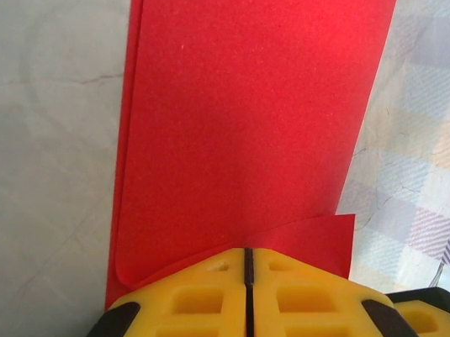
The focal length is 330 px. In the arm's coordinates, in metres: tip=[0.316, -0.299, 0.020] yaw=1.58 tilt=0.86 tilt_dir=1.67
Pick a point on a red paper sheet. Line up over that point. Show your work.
Red paper sheet: pixel (256, 35)
Where the gripper would land: (241, 261)
Gap right in the image: about 0.004 m
Gap up in the image: about 0.062 m
Image right, in the arm's axes = (cos(yaw), sin(yaw)) = (cos(1.58), sin(1.58)) = (-0.009, 1.000)
Image up, in the arm's axes = (-sin(yaw), cos(yaw)) = (-1.000, -0.009)
Move = gap right * image right + gap up * image up = 0.004 * (-0.009, 1.000) + 0.062 * (-1.000, -0.009) = (-0.062, 0.003) m
Goal = tip + move = (0.316, -0.299) + (-0.062, 0.003) = (0.254, -0.296) m
Length of the move = sqrt((-0.062)^2 + 0.003^2) = 0.062 m
Lined up before moving (within 0.02 m)? 0.062 >= 0.02, so no
